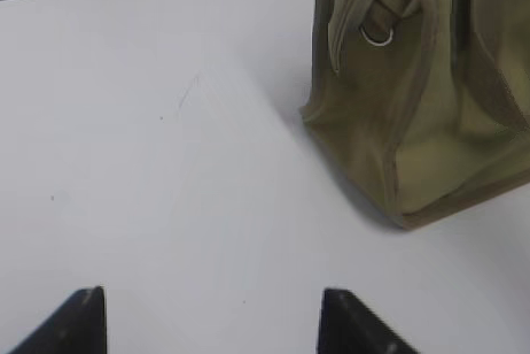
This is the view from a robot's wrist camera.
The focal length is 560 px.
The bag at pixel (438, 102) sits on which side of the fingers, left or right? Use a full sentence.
The bag at pixel (438, 102) is positioned to the gripper's right.

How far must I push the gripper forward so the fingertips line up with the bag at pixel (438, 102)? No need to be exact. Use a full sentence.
The forward distance from the fingertips along the gripper's axis to the bag at pixel (438, 102) is 26 cm.

